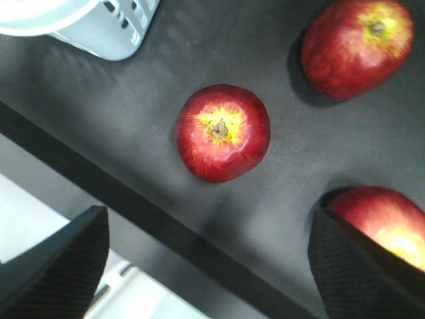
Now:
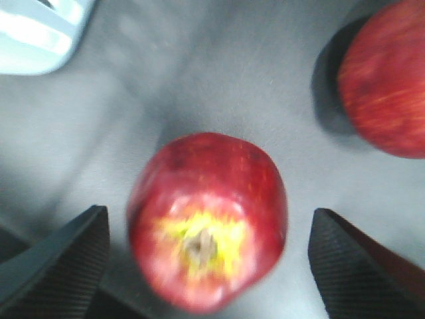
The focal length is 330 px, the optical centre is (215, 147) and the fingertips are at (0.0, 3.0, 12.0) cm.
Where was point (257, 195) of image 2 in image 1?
[249, 102]
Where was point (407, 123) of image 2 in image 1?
[332, 67]
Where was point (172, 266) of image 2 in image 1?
[203, 137]
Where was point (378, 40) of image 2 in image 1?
[316, 25]
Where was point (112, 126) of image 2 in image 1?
[162, 94]
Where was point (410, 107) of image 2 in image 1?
[332, 56]
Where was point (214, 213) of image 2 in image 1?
[225, 109]
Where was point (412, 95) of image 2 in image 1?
[332, 49]
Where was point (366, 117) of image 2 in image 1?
[314, 71]
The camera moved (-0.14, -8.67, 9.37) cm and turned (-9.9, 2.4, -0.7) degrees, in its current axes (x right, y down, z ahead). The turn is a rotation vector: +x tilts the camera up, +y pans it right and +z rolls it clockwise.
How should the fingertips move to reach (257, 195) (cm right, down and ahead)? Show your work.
In image 1: (249, 102)
Lens distortion: small
With the camera's turn undone = (249, 102) rotated by (9.9, -2.4, 0.7) degrees = (237, 43)
Parallax in y = 43 - 195 = -152 px
Pixels from centre = 43 - 147 = -104 px
Depth = (focal length × move down - pixels from centre × move ahead) / parallax = (330 × (-8.67) - (-104) × 9.37) / (-152) = (-2861.1 - (-974.48)) / (-152) = -1886.62 / (-152) = 12.4 cm
Right of the camera = (x - centre x) × depth / focal length = (257 - 215) × 12.4 / 330 = 1.6 cm
Down from the camera = (y - centre y) × depth / focal length = (195 - 147) × 12.4 / 330 = 1.8 cm
From the fingertips = (right, down, depth) - fingertips = (1.6, 1.8, 12.4) - (0.0, 3.0, 12.0) = (1.6, -1.2, 0.4) cm
Would closing now pinch that exact spot? maybe
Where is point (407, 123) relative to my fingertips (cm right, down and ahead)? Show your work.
In image 1: (332, 67)
Lens distortion: small
With the camera's turn undone = (332, 67) rotated by (9.9, -2.4, 0.7) degrees = (324, 6)
Parallax in y = 6 - 123 = -117 px
Pixels from centre = 6 - 147 = -141 px
Depth = (focal length × move down - pixels from centre × move ahead) / parallax = (330 × (-8.67) - (-141) × 9.37) / (-117) = (-2861.1 - (-1321.17)) / (-117) = -1539.93 / (-117) = 13.2 cm
Right of the camera ≈ 7.5 cm
Down from the camera ≈ -0.9 cm
From the fingertips = (right, down, depth) - fingertips = (7.5, -0.9, 13.2) - (0.0, 3.0, 12.0) = (7.5, -3.9, 1.2) cm
Would closing now pinch that exact spot? no
